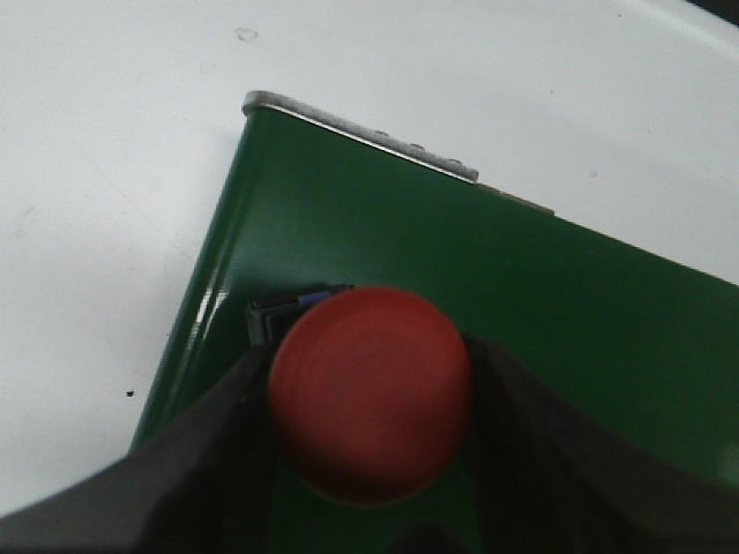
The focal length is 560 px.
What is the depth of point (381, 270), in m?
0.18
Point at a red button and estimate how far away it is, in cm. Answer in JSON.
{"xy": [371, 389], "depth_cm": 10.5}
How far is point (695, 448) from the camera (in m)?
0.21
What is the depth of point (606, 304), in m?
0.20
